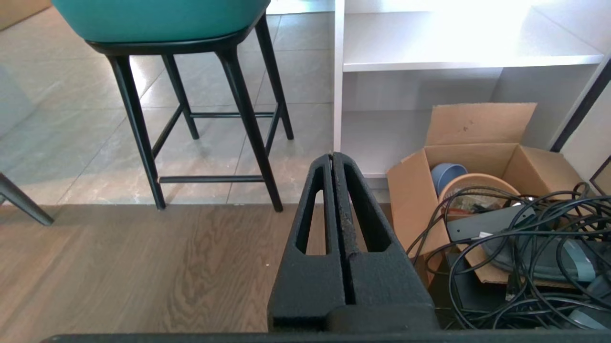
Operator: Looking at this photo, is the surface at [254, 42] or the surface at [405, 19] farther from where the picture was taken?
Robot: the surface at [254, 42]
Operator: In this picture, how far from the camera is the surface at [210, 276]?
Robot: 84.6 cm
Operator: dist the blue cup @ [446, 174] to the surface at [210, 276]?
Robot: 69.5 cm
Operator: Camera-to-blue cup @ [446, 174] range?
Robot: 81.1 cm
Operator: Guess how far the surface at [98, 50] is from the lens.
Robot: 66.5 cm
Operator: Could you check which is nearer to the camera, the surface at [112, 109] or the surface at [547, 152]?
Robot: the surface at [547, 152]
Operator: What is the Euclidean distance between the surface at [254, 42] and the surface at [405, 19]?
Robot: 134.9 cm
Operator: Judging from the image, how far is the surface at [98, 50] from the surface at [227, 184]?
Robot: 55.5 cm
